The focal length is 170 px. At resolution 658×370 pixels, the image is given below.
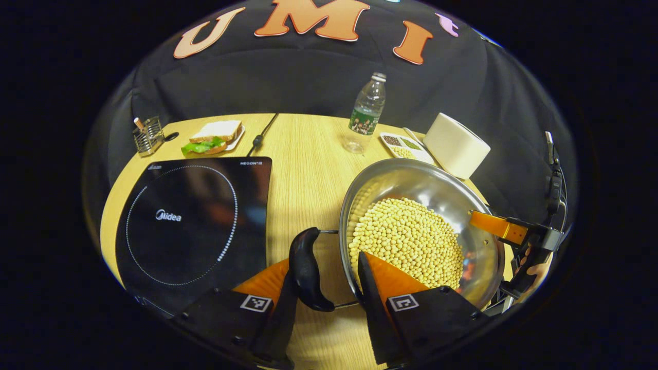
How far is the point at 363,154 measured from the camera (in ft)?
1.28

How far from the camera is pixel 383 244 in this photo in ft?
0.60

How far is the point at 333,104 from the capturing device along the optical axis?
0.51 meters

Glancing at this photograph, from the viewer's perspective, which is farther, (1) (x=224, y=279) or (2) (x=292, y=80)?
(2) (x=292, y=80)

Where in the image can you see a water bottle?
(366, 114)

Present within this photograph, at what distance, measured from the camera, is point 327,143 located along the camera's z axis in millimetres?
391

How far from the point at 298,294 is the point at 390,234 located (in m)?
0.14

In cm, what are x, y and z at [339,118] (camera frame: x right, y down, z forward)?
(3.6, -27.5, 54.1)

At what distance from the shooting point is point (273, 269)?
0.342 ft

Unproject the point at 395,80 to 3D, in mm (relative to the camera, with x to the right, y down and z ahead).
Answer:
(237, -438, 440)

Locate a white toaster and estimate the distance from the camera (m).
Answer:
[455, 145], 0.364 m

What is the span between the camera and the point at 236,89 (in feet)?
1.26

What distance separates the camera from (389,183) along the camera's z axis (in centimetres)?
23.2

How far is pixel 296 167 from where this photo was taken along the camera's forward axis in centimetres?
30.9

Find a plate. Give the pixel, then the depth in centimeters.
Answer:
(237, 139), 32.8 centimeters

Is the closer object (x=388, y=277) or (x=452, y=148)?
(x=388, y=277)

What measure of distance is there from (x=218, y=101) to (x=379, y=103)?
0.52 metres

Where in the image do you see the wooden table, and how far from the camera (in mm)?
(304, 170), 307 mm

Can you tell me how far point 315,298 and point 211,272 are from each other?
0.341 feet

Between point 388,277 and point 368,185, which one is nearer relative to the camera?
point 388,277

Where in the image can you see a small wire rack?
[147,135]

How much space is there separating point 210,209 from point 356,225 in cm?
18.0

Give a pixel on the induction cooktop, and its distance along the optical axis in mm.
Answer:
[195, 226], 132 mm
